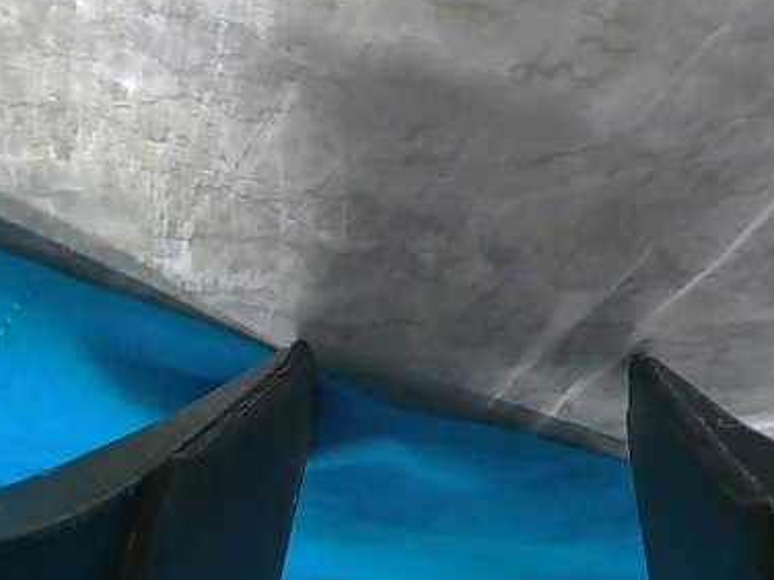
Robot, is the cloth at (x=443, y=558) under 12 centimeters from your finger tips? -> yes
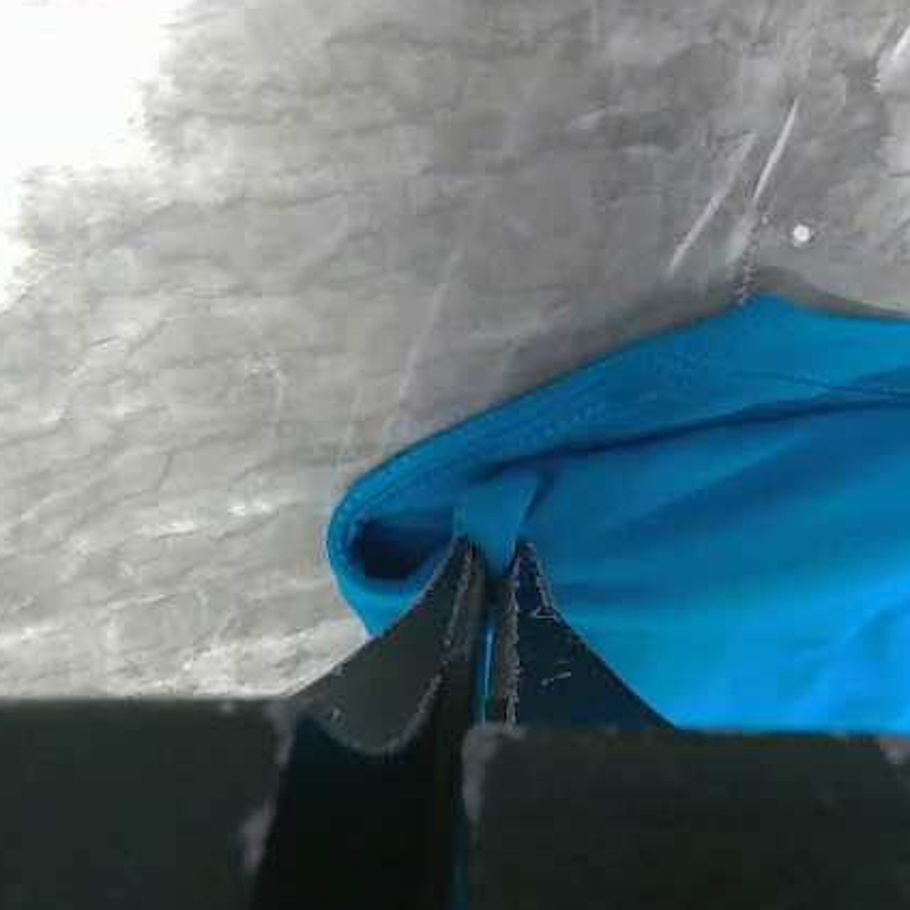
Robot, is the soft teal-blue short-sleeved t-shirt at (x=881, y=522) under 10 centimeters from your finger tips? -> yes
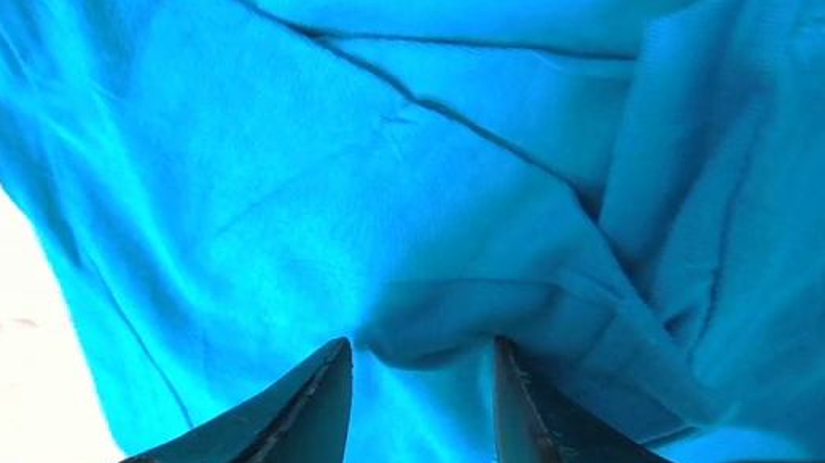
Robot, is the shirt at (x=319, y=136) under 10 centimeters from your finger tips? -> yes
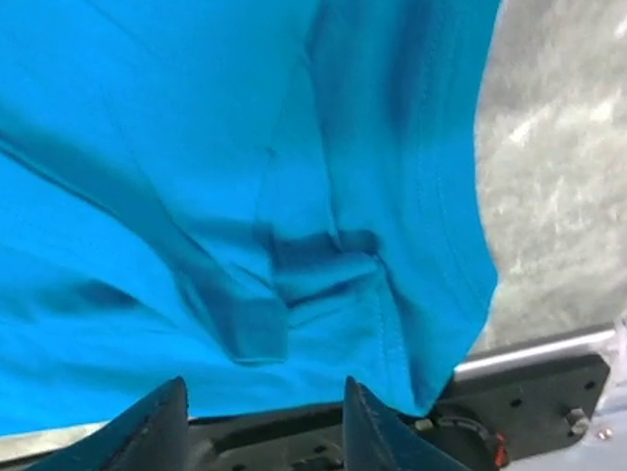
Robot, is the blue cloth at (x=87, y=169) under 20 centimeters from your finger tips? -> yes
